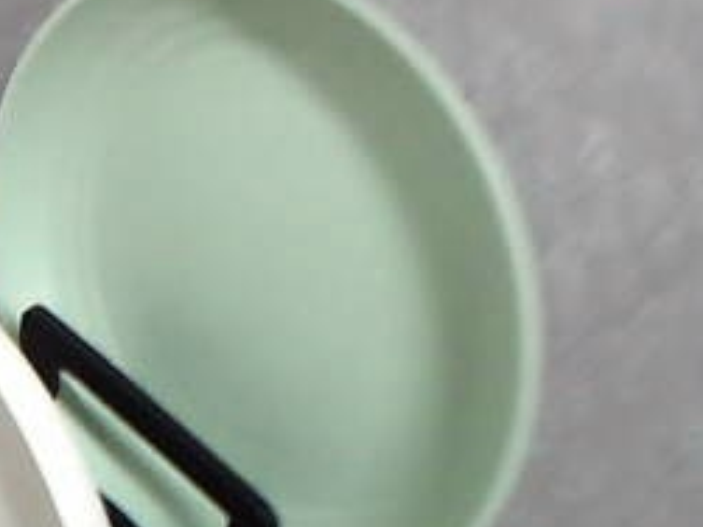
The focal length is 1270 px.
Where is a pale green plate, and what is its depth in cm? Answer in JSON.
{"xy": [245, 183], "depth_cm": 38.0}
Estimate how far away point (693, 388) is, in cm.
51.5
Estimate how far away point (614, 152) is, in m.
0.595
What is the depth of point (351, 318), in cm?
37.0
